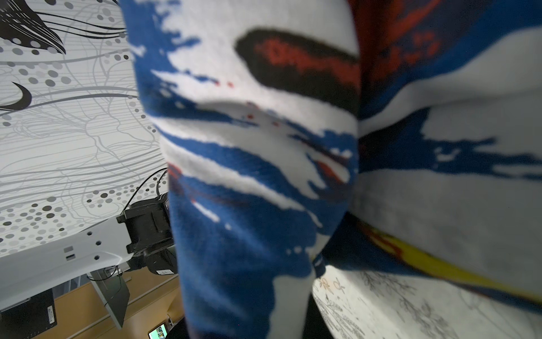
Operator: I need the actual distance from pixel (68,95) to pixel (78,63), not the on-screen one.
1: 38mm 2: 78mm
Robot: 2
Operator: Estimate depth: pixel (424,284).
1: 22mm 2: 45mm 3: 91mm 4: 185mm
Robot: 3
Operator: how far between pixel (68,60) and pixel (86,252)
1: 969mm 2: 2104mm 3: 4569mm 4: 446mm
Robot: 4
